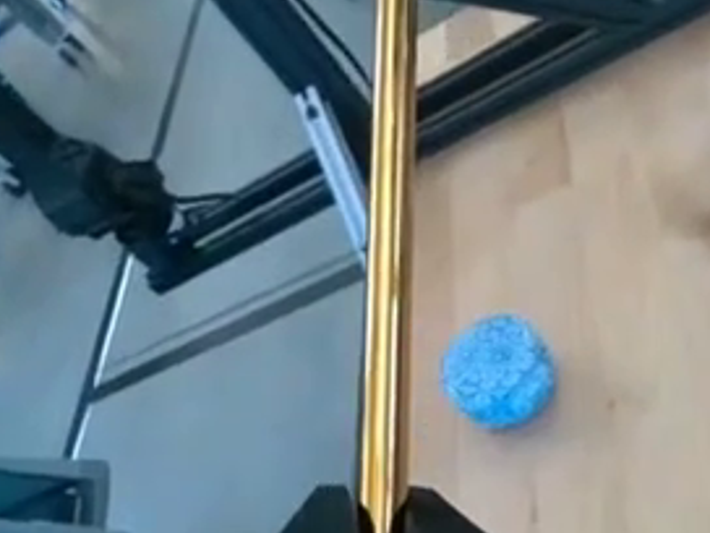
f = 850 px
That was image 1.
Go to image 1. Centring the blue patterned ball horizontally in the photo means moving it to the left.
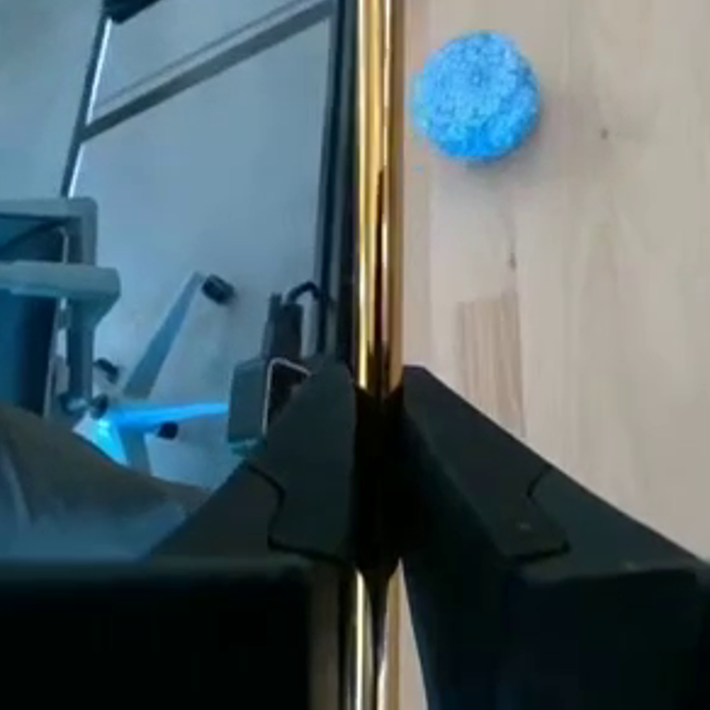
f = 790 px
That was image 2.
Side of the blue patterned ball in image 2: right.
